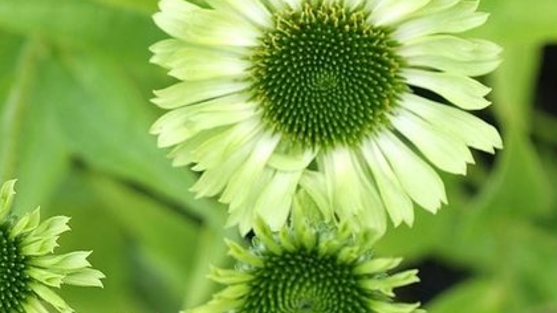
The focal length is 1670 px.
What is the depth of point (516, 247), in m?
0.534
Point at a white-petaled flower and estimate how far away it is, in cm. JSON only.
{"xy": [324, 70], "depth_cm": 36.7}
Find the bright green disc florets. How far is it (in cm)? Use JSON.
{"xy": [325, 76], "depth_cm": 36.7}
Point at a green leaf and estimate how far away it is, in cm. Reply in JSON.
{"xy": [32, 12], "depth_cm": 44.5}
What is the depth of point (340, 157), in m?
0.355
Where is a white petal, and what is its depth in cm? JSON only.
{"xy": [204, 25], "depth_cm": 34.0}
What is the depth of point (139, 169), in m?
0.454
